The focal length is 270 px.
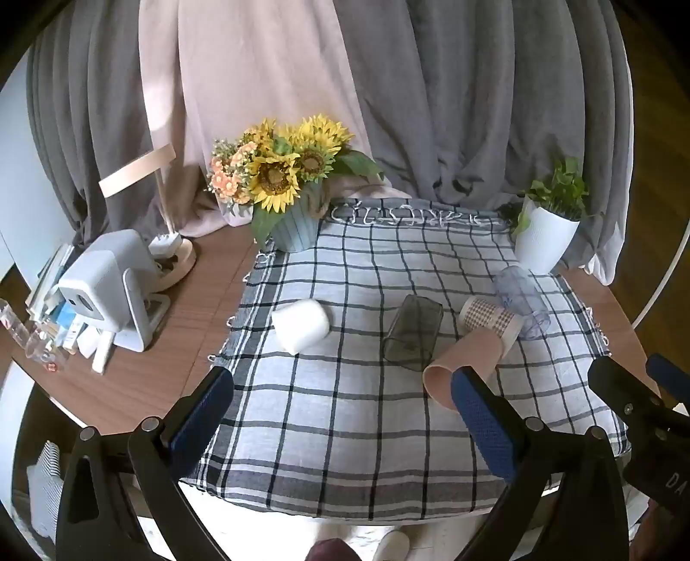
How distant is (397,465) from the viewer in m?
0.26

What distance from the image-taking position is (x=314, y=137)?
416mm

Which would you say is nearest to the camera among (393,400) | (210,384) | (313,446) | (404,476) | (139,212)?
(210,384)

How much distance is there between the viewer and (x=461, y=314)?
37.9 centimetres

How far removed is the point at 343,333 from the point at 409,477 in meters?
0.23

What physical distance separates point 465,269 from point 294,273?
1.138 feet

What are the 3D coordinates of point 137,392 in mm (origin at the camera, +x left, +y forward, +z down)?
(345, 324, 168)

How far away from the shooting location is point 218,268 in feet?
1.80

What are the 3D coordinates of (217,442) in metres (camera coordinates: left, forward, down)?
(0.163, 0.279, 0.196)

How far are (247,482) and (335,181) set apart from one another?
60.9 centimetres

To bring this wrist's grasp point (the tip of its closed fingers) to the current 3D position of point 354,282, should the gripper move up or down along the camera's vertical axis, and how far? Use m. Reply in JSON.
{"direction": "up", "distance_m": 0.054}

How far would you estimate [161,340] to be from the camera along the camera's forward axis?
1.328ft

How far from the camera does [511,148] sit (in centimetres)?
49.1

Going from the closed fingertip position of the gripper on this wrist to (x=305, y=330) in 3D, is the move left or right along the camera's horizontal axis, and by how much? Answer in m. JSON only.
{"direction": "left", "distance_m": 0.050}

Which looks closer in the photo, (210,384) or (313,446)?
(210,384)

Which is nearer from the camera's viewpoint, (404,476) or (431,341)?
(404,476)

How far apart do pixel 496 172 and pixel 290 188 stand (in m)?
0.46

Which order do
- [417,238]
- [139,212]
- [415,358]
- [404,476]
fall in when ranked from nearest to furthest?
1. [404,476]
2. [415,358]
3. [417,238]
4. [139,212]

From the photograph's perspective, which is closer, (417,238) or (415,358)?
(415,358)

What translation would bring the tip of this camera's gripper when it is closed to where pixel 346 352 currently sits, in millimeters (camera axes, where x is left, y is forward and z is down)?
(-7, 250, 52)

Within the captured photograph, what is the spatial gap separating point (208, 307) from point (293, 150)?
1.064ft

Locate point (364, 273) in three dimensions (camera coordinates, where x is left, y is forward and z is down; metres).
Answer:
(-0.042, 0.503, -0.037)

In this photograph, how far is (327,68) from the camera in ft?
1.28

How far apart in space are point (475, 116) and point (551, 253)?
342mm

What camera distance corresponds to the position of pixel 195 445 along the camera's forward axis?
0.07 meters

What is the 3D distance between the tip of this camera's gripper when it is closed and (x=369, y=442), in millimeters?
213

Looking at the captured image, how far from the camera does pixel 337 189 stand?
24.02 inches
